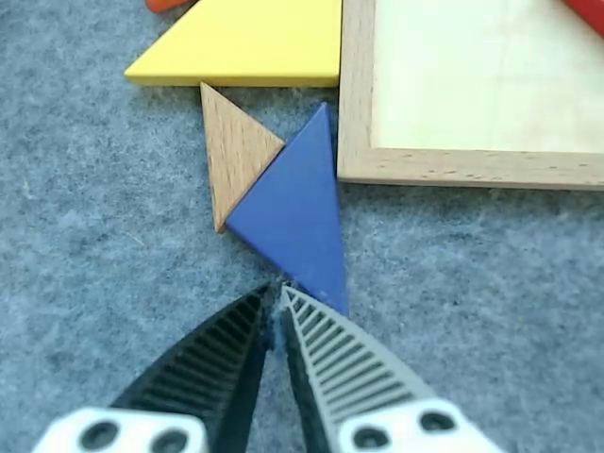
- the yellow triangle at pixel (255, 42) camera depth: 0.132 m
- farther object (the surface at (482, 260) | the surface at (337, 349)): the surface at (482, 260)
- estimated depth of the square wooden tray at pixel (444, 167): 0.123 m
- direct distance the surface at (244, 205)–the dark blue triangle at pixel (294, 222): 0.016 m
